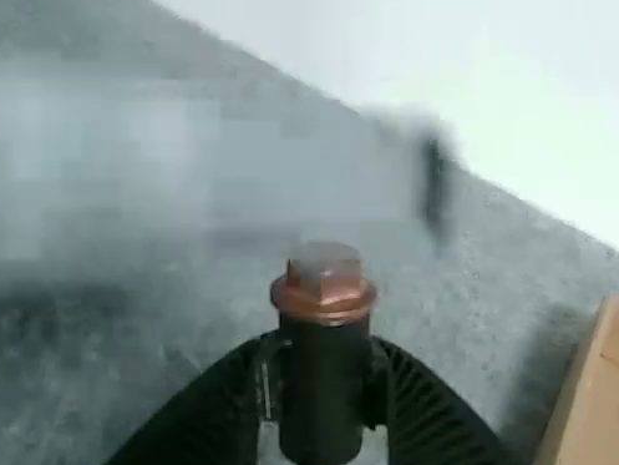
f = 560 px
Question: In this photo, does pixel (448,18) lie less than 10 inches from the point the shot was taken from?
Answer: No

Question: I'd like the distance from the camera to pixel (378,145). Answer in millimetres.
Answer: Roughly 492 millimetres from the viewpoint.

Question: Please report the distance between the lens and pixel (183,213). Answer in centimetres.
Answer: Around 34.9 centimetres.

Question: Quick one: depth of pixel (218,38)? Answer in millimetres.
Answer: Estimated at 604 millimetres.

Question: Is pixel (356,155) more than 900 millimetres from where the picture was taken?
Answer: No

